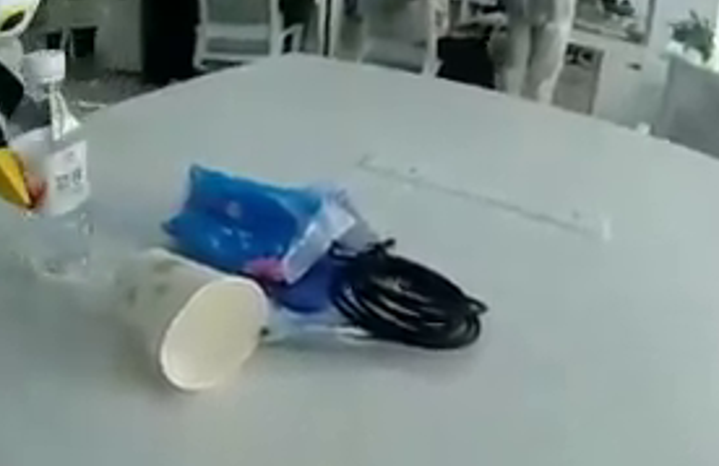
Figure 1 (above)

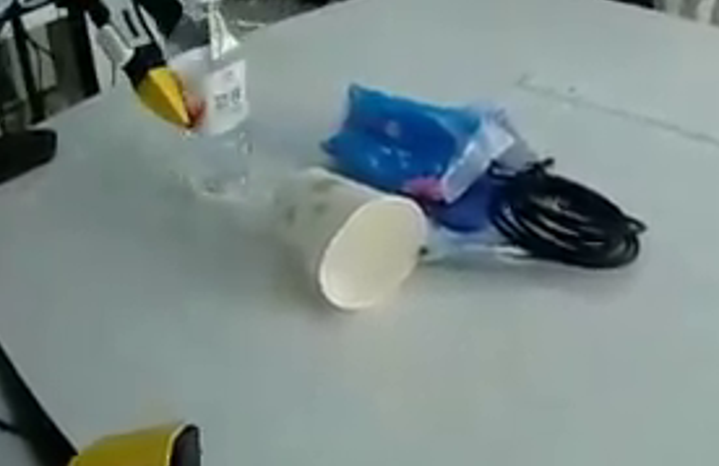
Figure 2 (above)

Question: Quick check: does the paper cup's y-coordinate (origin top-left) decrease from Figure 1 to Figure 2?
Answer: yes

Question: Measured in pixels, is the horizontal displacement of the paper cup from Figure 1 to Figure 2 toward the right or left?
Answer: right

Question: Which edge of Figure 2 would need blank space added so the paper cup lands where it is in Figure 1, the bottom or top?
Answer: top

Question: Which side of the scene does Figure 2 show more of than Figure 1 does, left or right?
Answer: left

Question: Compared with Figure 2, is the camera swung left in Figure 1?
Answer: no

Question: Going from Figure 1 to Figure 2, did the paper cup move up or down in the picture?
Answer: up

